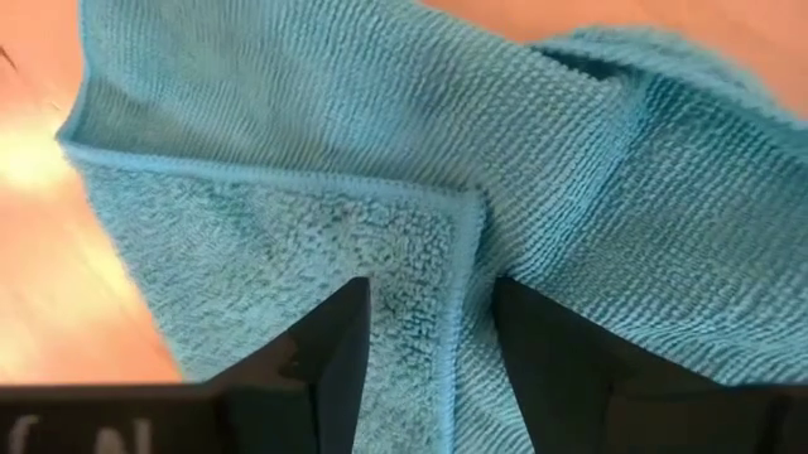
Determine the lateral and vertical displacement of the end effector required to align it with the teal towel at column 626, row 151 in the end effector's frame. Use a full sentence.
Answer:
The sideways and vertical offset from the gripper's axis to the teal towel at column 626, row 151 is 41 mm right and 39 mm up.
Please tell me the depth of the teal towel at column 626, row 151 as seen from the camera. Use a full sentence.
Answer:
Relative to the camera, the teal towel at column 626, row 151 sits at a depth of 93 mm.
